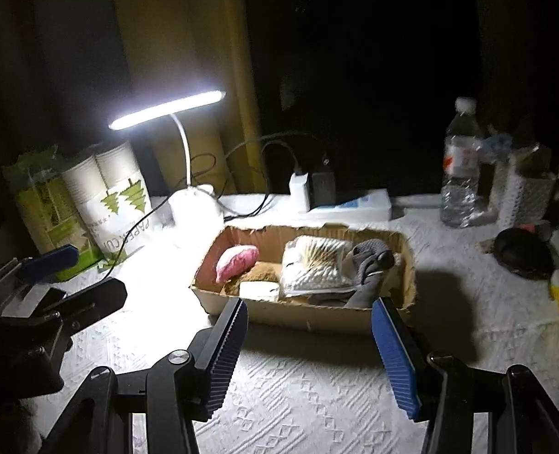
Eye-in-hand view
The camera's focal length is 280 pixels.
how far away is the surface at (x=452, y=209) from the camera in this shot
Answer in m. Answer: 0.419 metres
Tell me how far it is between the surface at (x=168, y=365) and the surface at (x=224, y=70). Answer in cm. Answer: 62.7 centimetres
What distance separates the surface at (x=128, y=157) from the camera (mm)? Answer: 445 millimetres
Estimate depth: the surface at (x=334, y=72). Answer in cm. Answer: 60.0 centimetres
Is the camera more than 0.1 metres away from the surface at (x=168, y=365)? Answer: No
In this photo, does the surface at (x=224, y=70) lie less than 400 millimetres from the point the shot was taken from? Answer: No
